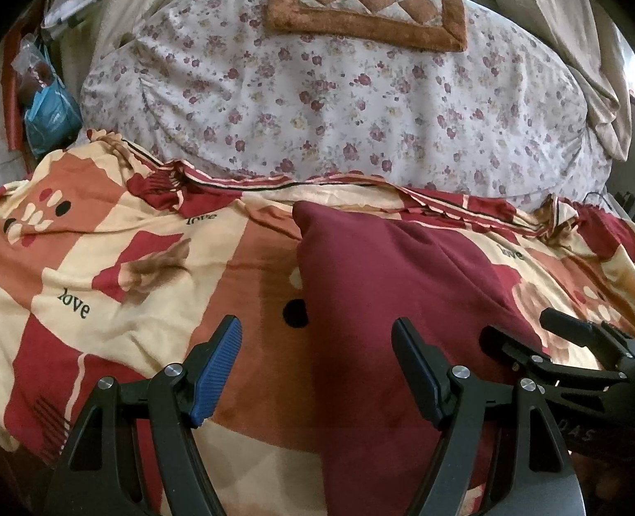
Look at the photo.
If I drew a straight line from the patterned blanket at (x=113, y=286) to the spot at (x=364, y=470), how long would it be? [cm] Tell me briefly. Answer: Estimated: 31.1 cm.
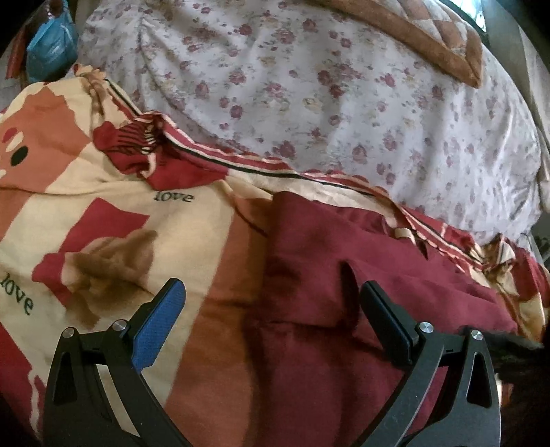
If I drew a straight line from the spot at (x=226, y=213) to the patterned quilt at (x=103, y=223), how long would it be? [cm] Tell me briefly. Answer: Estimated: 14.6 cm.
